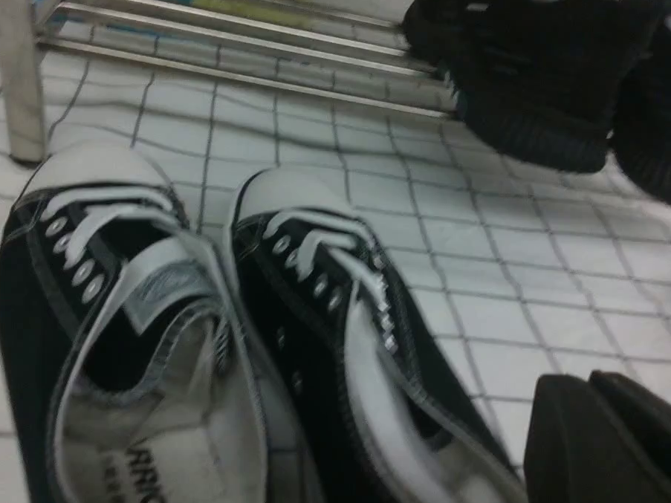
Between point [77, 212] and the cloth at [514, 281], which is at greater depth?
the cloth at [514, 281]

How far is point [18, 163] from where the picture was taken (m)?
0.39 meters

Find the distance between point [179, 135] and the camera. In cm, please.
46 centimeters

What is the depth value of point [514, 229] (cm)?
46 centimeters

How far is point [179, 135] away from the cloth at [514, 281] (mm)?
242 millimeters

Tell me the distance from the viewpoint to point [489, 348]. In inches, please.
14 inches

